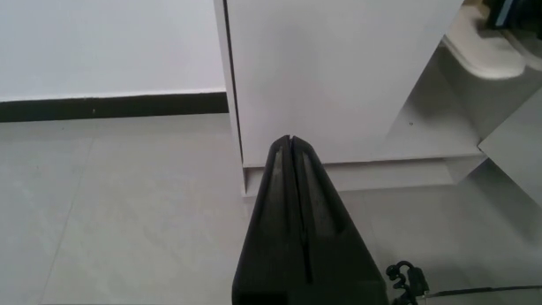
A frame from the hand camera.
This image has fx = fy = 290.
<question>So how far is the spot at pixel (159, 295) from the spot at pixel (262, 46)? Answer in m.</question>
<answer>0.530 m.</answer>
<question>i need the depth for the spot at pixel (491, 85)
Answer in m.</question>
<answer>0.600 m.</answer>
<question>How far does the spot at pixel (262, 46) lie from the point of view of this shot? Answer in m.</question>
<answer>0.371 m.</answer>
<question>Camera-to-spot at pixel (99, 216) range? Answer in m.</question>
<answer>0.668 m.</answer>
